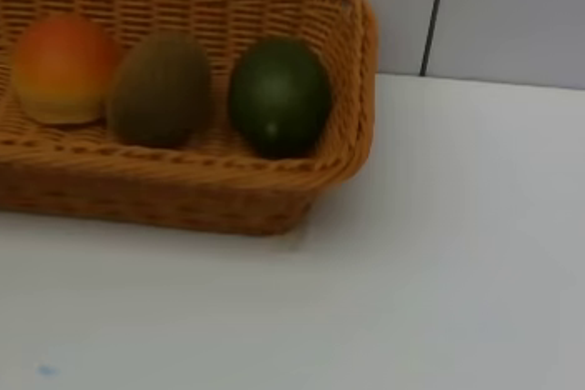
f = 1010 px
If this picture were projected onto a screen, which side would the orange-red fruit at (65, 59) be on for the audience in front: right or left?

Left.

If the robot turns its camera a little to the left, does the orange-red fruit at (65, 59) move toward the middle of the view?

Yes.

